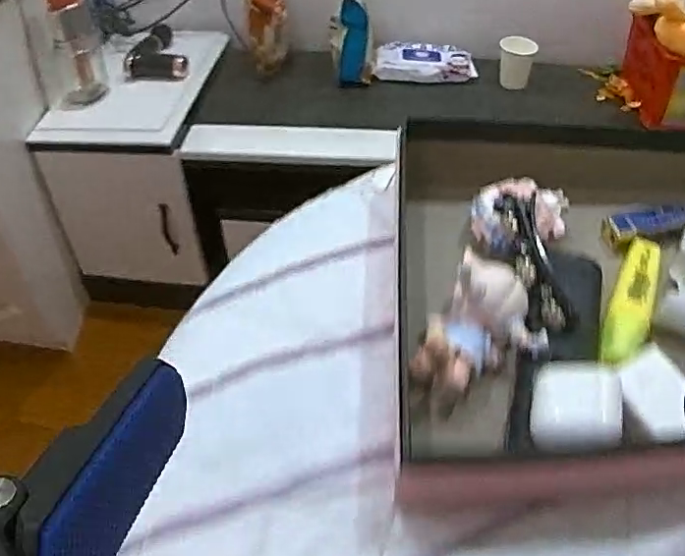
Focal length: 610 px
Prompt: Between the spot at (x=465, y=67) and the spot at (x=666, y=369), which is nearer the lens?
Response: spot at (x=666, y=369)

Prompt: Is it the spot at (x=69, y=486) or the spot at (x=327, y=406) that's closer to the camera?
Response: spot at (x=69, y=486)

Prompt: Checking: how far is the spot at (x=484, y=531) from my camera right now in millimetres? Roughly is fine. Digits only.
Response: 260

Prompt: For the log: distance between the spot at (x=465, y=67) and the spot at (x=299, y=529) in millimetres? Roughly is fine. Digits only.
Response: 1029

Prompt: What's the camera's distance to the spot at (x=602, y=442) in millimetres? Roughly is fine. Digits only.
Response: 251

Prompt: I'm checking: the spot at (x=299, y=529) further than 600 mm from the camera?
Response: no

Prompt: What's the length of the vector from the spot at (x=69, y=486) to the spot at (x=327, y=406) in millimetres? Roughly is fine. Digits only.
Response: 234

